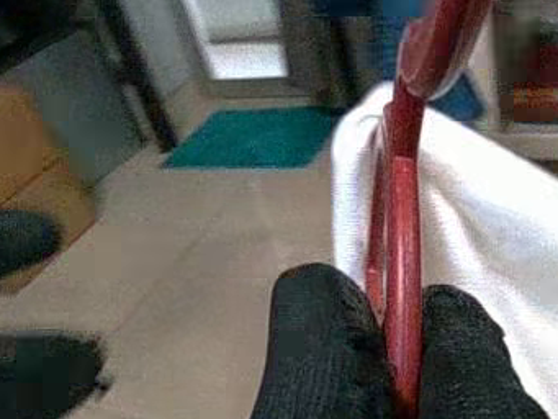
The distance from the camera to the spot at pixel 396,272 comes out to 3.2 inches.
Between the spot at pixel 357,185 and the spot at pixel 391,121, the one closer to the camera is the spot at pixel 391,121.
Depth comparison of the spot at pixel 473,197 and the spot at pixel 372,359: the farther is the spot at pixel 473,197.
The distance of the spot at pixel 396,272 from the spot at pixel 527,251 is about 2.2 inches.
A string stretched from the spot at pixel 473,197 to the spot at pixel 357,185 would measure 0.9 inches.
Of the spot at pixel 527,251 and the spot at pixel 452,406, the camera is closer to the spot at pixel 452,406.
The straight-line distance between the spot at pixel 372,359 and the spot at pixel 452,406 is 0.4 inches.
